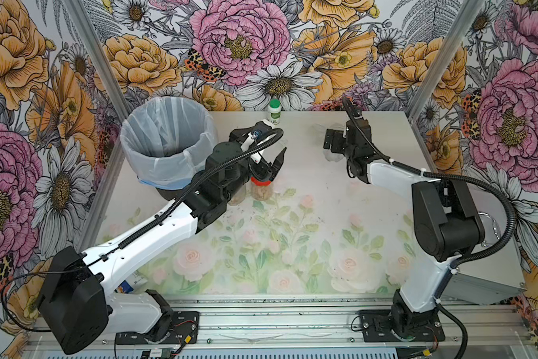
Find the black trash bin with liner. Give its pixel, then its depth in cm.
(166, 141), 98.2 cm
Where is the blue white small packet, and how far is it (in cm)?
(124, 287), 78.7 cm
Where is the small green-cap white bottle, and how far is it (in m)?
(275, 105), 1.149 m
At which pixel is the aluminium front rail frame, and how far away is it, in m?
(234, 337), 0.745 m
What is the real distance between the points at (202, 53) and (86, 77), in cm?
38.9
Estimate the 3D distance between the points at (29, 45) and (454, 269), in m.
1.049
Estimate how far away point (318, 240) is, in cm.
90.7
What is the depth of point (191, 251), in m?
0.878
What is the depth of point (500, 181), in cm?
83.4
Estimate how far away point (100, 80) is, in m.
1.086
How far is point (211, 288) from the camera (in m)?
0.814
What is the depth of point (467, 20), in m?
0.943
